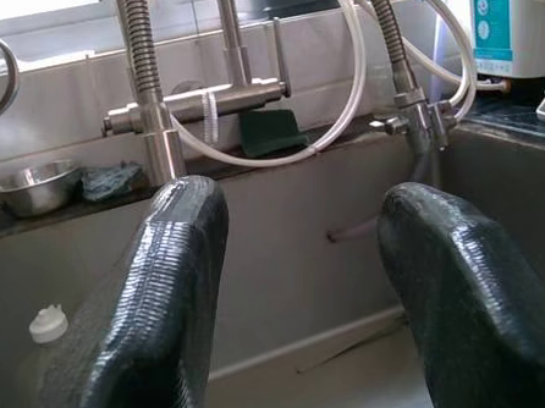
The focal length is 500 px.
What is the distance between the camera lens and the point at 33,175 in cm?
48.3

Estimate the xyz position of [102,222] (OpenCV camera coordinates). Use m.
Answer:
(-0.164, 0.018, 0.474)

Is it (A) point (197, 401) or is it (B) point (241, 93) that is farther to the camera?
(B) point (241, 93)

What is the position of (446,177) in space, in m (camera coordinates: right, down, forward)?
(0.193, -0.029, 0.547)

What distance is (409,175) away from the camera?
0.56 metres

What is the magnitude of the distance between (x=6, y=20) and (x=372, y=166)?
0.44 metres

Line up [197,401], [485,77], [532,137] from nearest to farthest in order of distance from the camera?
[197,401], [532,137], [485,77]

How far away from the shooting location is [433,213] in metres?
0.08

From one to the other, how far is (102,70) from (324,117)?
25.1 centimetres

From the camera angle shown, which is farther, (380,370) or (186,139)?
(380,370)

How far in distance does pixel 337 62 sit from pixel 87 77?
276 millimetres

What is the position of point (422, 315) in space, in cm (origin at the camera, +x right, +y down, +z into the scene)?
(2.6, 1.9, 8.6)

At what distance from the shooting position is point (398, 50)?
392mm

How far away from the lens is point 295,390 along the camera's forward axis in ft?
1.77

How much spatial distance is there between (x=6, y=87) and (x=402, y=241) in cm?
45.9

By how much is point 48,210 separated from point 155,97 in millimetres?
227

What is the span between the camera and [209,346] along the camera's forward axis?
0.08m

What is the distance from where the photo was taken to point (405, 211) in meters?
0.09

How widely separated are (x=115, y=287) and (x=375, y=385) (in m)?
0.51

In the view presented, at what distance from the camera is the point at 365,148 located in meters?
0.54

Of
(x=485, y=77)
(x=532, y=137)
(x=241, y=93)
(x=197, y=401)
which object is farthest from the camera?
(x=485, y=77)

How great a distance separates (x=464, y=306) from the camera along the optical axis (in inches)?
2.65

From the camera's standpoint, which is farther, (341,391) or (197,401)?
(341,391)
